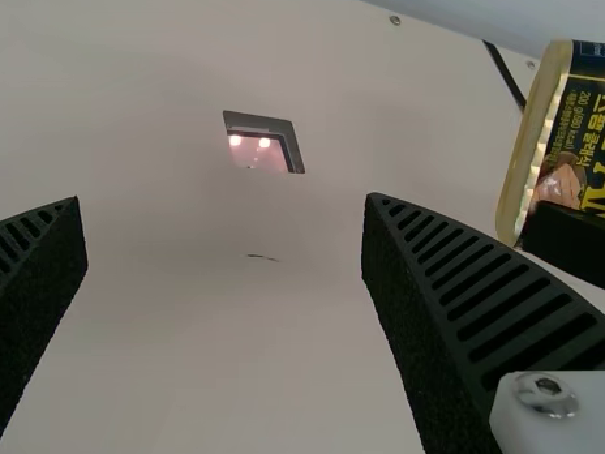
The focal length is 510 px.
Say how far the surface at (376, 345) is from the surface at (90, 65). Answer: 10 inches
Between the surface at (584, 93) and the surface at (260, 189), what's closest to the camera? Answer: the surface at (584, 93)
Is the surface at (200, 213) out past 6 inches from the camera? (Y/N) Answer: Y
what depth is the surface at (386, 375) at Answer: 13 inches
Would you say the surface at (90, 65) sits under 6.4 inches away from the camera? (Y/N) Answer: N
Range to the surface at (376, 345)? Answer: 14 inches
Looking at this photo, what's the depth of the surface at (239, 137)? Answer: 14 inches
